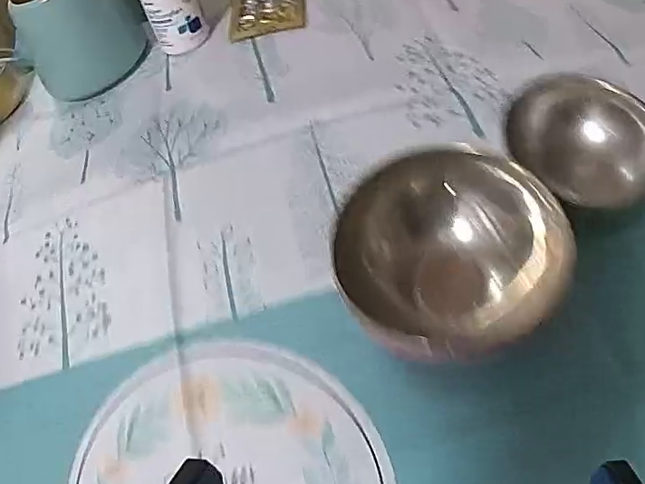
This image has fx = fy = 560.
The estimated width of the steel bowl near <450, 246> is 121 mm.
